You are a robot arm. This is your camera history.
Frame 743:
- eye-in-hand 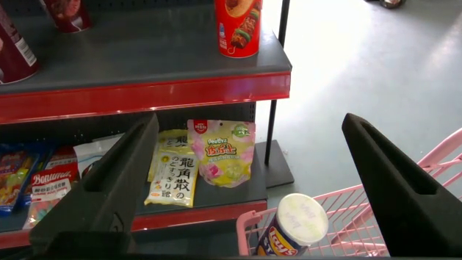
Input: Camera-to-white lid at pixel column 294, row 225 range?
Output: around 30.8 cm
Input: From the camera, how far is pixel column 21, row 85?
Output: around 33.3 cm
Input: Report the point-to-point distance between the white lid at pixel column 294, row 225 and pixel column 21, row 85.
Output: around 41.1 cm
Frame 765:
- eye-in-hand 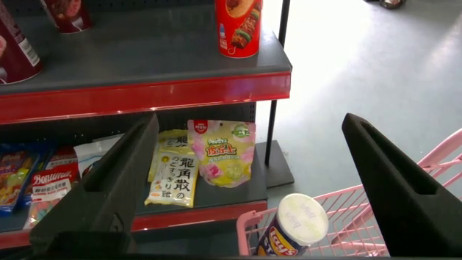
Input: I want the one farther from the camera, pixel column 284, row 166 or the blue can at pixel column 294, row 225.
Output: pixel column 284, row 166
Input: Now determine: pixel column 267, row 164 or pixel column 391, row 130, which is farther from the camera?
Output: pixel column 391, row 130
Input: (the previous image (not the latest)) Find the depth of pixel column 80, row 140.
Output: around 80.5 cm
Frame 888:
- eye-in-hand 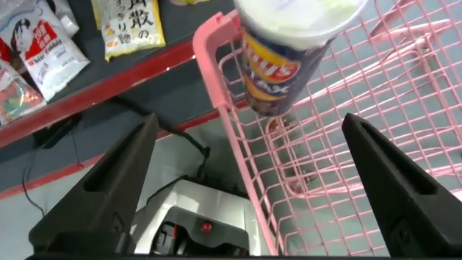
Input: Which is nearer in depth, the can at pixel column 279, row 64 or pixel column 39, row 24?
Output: the can at pixel column 279, row 64
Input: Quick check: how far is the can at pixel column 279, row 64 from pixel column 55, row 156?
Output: around 119.7 cm
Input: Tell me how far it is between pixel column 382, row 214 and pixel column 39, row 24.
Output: around 63.8 cm
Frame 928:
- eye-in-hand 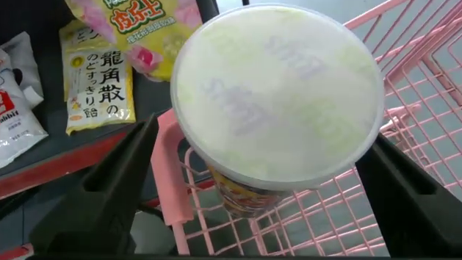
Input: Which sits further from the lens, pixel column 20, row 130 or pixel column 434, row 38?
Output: pixel column 20, row 130
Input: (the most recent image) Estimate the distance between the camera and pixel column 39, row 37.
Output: around 52.8 cm
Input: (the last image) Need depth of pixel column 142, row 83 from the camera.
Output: around 45.7 cm
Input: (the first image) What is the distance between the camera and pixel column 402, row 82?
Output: around 199.0 cm
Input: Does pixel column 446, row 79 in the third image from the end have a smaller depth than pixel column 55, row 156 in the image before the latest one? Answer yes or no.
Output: no
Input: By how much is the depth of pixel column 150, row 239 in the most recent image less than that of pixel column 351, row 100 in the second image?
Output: 98.2 cm
